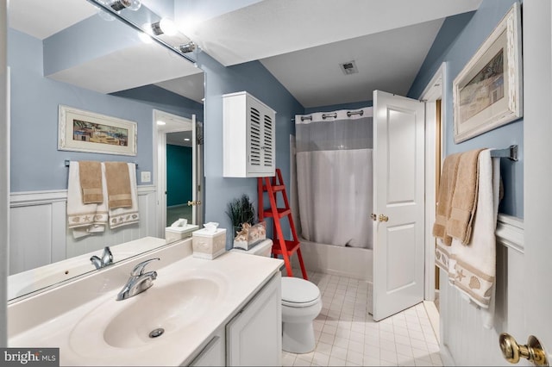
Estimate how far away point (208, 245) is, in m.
1.32
